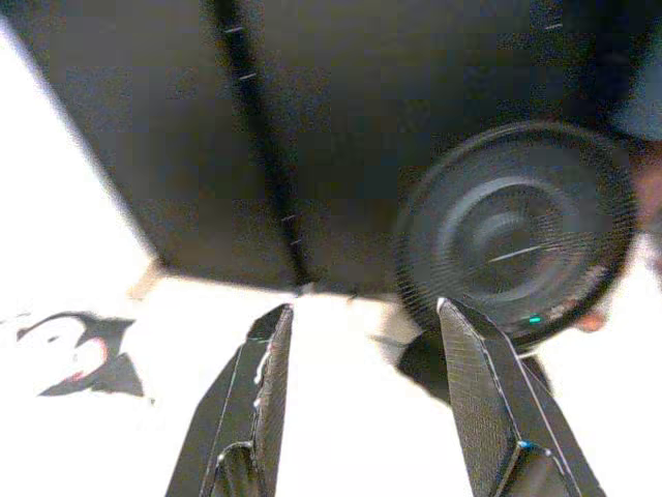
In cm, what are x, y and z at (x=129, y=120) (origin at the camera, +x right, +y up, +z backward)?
(-42.4, 26.5, -87.2)

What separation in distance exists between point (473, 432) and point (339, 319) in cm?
99.2

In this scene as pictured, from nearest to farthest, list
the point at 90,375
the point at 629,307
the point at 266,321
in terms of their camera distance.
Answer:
the point at 266,321 → the point at 90,375 → the point at 629,307

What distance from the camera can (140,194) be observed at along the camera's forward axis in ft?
3.362

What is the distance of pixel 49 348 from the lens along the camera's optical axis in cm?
43.0

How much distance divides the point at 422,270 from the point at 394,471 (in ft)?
1.436

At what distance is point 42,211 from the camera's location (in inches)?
35.31

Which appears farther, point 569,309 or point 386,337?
point 386,337

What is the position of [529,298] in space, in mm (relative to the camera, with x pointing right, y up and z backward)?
(291, -75, -630)

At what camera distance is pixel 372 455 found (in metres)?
0.816

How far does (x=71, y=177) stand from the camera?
3.096ft

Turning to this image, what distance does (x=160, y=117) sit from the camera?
847mm

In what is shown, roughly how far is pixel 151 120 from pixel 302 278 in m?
0.519

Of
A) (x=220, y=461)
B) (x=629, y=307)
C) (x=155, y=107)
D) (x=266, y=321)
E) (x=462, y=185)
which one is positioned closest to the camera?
(x=220, y=461)

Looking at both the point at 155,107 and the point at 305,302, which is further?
the point at 305,302

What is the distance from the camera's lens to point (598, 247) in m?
0.605

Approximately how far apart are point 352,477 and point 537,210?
1.905 feet

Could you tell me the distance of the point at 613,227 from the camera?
59.1cm

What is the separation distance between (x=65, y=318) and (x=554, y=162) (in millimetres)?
610

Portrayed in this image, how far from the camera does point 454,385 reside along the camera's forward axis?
10.2cm

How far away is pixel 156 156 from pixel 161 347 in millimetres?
622

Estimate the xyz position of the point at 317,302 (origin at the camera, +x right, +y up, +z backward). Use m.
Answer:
(-0.046, -0.143, -1.117)

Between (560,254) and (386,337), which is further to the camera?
(386,337)
